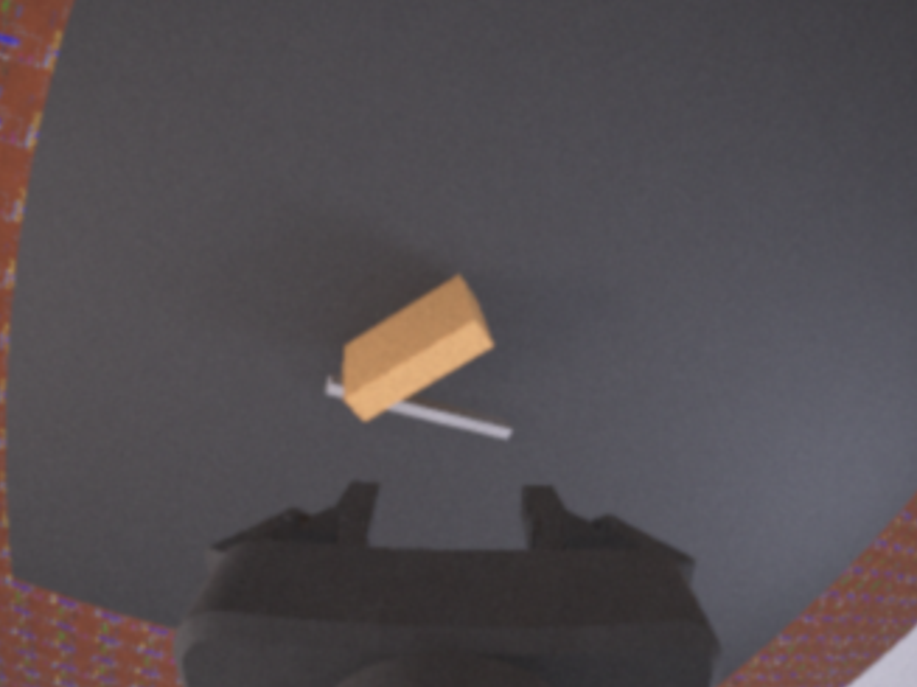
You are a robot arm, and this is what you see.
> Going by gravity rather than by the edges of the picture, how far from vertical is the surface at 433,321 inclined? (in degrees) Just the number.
0
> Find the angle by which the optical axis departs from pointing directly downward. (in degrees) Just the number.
32
